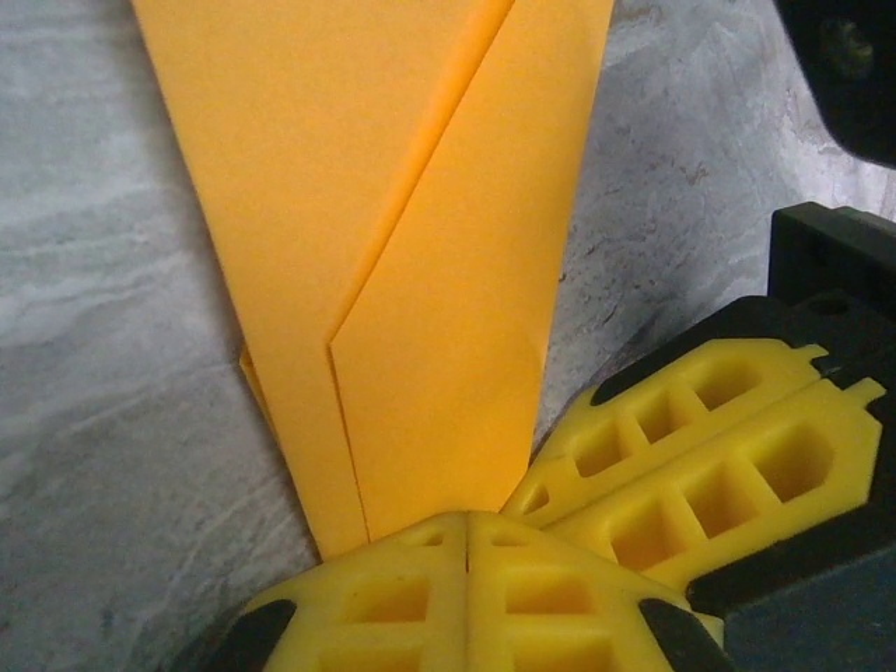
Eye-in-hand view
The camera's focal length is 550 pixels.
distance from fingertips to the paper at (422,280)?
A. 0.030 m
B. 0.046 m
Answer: B. 0.046 m
